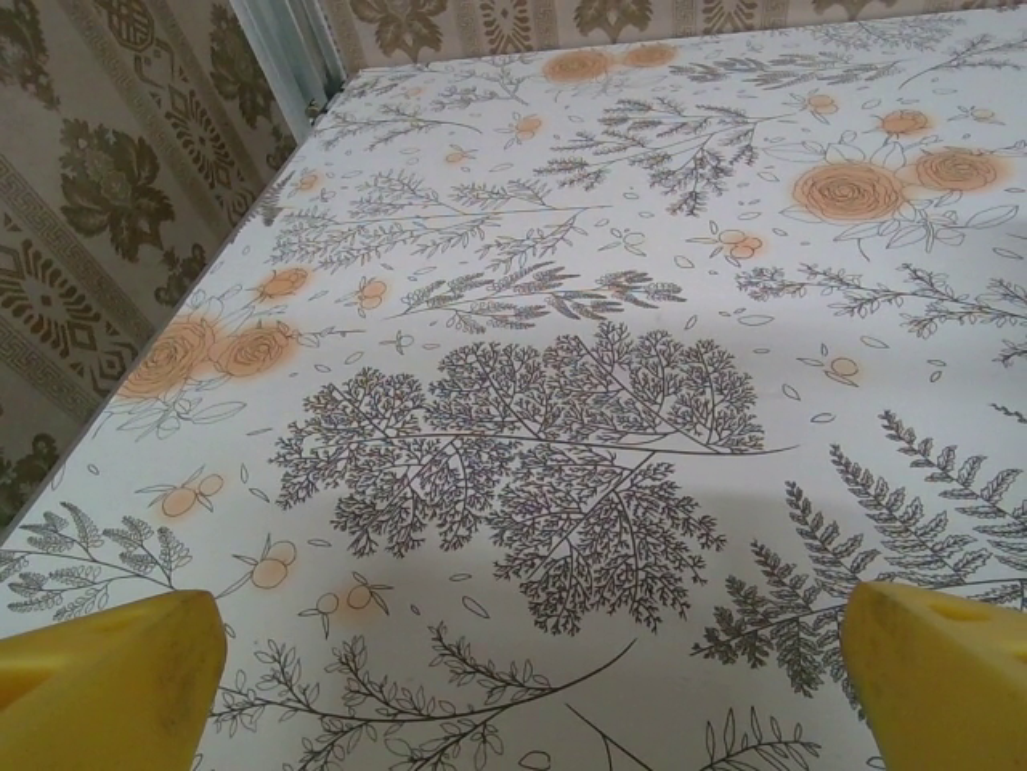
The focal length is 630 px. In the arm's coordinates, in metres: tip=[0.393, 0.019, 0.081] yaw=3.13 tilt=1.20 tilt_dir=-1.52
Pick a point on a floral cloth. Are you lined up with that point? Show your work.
Floral cloth: at (597, 357)
Spot straight below the gripper: (576, 731)
Gap right in the image ≈ 0.015 m
Gap up in the image ≈ 0.113 m
Image right, in the arm's axes = (cos(yaw), sin(yaw)) = (cos(3.13), sin(3.13)) = (-1.000, 0.012)
Image up, in the arm's axes = (-sin(yaw), cos(yaw)) = (-0.012, -1.000)
Move = gap right × image right + gap up × image up = 0.015 × (-1.000, 0.012) + 0.113 × (-0.012, -1.000) = (-0.016, -0.113) m
Goal = tip + move = (0.393, 0.019) + (-0.016, -0.113) = (0.377, -0.094) m
Distance to move = √((-0.016)² + (-0.113)²) = 0.114 m
Lined up (within 0.02 m)? 0.114 ≥ 0.02, so no
